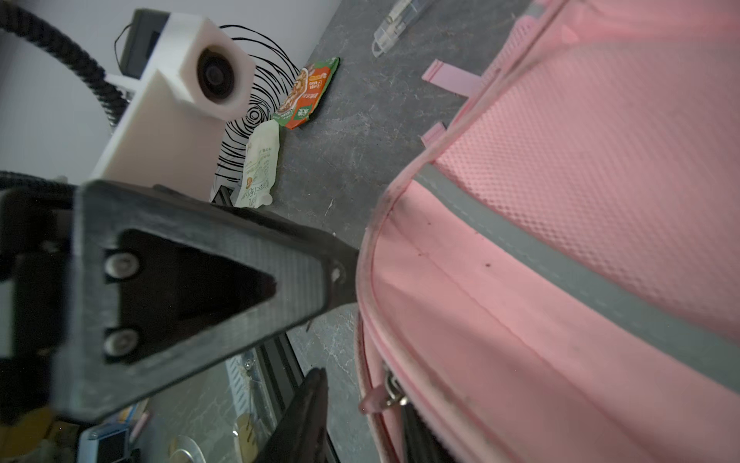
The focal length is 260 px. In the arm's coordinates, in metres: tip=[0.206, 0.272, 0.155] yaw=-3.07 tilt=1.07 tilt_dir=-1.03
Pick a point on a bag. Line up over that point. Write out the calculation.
Bag: at (548, 269)
Going straight down, the gripper lands at: (358, 377)
Gap right in the picture ≈ 0.065 m
Gap up in the picture ≈ 0.028 m
Picture right, in the arm's axes = (cos(yaw), sin(yaw)) = (cos(-3.07), sin(-3.07)) = (-0.997, -0.072)
Picture up, in the arm's axes = (-sin(yaw), cos(yaw)) = (0.072, -0.997)
Move = gap right · picture right + gap up · picture up = 0.065 · (-0.997, -0.072) + 0.028 · (0.072, -0.997) = (-0.063, -0.033) m
Target = tip + move = (0.206, 0.272) + (-0.063, -0.033) = (0.143, 0.239) m
Length of the move = √((-0.063)² + (-0.033)²) = 0.071 m
Lined up already (within 0.02 m)? 0.071 ≥ 0.02, so no
